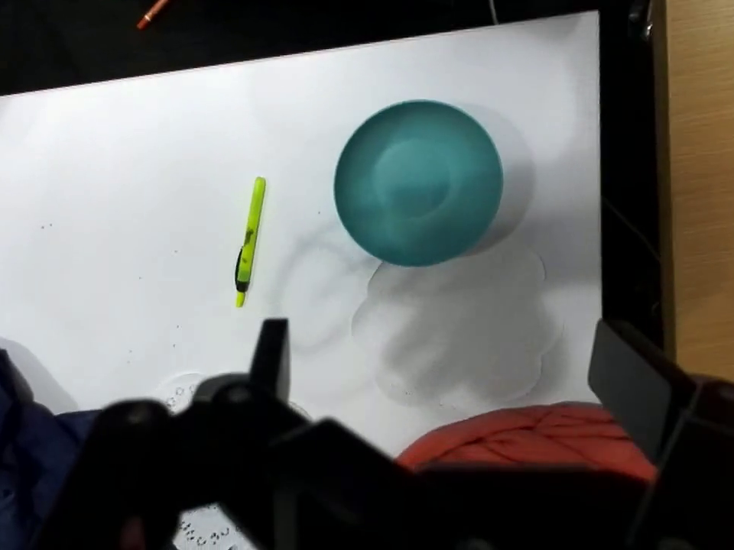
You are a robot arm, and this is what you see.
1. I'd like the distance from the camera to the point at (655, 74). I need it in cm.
about 64.2 cm
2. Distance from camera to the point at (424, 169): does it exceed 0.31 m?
yes
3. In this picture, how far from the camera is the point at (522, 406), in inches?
about 29.1 in
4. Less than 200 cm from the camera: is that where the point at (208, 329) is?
yes
